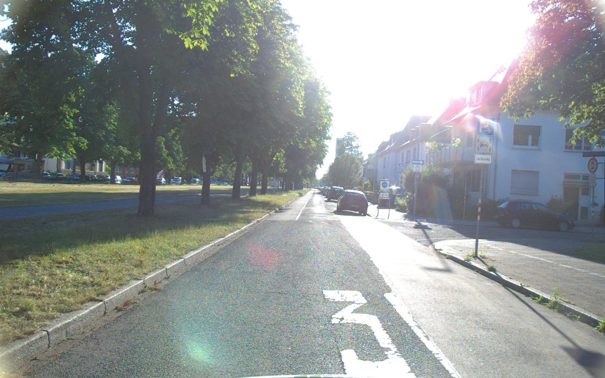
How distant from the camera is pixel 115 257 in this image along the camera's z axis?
8.69 meters

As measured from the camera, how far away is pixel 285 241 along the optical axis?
1463 centimetres

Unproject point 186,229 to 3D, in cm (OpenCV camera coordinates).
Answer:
(-333, 114, 1401)

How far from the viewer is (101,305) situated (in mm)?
6080

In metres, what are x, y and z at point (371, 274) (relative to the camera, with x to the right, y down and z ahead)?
(1.21, 1.58, 9.58)

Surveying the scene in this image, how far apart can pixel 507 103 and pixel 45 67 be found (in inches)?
552

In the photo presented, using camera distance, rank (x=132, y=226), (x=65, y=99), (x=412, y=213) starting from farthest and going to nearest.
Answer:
(x=412, y=213) → (x=132, y=226) → (x=65, y=99)

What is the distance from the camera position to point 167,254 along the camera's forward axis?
32.0 ft

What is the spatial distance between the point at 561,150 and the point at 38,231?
30.5m

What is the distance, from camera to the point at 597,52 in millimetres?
11665

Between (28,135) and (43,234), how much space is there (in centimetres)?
4940

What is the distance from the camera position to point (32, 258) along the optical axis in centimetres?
813

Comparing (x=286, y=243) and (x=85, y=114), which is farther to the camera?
(x=85, y=114)

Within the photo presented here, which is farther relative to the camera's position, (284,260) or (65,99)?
(65,99)

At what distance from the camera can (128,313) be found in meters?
6.28

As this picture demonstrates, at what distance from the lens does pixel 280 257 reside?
11315mm

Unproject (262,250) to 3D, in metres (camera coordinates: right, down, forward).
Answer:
(-1.09, 1.51, 12.47)

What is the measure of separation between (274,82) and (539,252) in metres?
14.9

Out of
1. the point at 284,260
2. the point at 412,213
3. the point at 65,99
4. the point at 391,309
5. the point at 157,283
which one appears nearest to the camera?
the point at 391,309

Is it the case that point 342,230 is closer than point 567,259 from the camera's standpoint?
No

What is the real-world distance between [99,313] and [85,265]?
2092 mm

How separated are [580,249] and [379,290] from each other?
988 cm

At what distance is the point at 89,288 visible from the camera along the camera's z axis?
21.9ft
